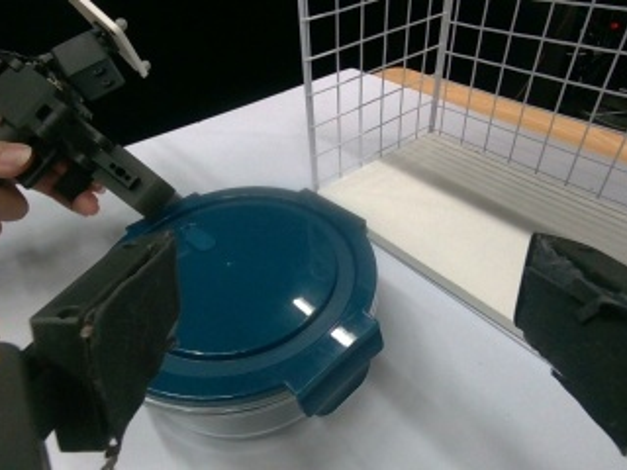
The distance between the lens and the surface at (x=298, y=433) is 8.6 in.
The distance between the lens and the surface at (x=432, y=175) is 14.6 in.
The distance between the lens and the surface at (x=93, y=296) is 2.6 in.
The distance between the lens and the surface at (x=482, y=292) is 10.6 in.
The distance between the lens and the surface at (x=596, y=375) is 2.9 in.
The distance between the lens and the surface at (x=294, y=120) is 19.6 in.
